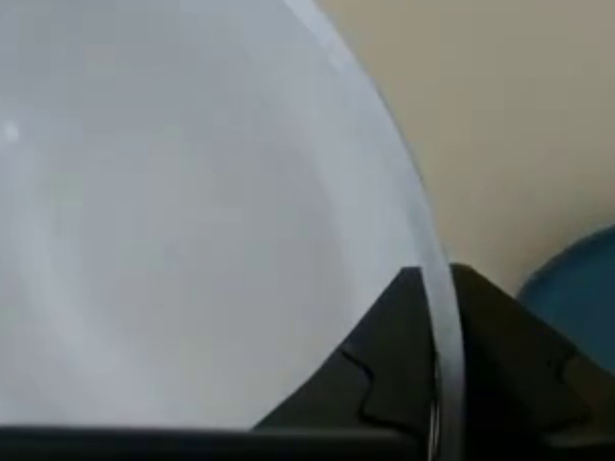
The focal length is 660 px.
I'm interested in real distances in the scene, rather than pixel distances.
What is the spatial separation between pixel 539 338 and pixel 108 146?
0.10 metres

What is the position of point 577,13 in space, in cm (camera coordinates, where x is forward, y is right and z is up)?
(34.8, 15.0, 12.1)

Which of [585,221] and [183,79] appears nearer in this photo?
[183,79]

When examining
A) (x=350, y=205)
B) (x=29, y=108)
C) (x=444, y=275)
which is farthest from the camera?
(x=29, y=108)

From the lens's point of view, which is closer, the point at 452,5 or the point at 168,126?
the point at 168,126

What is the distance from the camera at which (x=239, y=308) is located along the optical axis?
0.14 meters

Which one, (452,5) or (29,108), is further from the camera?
(452,5)

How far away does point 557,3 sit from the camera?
0.35m

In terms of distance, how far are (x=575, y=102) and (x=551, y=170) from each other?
4.0 centimetres

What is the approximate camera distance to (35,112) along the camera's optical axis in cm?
14.4

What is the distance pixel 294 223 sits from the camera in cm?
13.3

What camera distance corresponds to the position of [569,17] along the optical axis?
0.35m

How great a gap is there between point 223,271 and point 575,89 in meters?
0.28

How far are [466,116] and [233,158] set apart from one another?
10.25 inches

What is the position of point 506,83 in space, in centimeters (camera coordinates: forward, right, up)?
(36.1, 11.3, 8.3)

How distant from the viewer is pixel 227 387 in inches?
5.83

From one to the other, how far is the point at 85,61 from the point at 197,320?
0.06m

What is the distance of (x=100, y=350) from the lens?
15.7cm

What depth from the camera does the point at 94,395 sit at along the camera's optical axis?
15.6 centimetres

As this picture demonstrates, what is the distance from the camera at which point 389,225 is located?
11.5cm

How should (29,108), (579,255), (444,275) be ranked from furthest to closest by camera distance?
(579,255)
(29,108)
(444,275)

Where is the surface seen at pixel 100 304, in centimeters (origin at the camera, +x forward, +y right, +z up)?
(15.5, -4.8, -1.7)
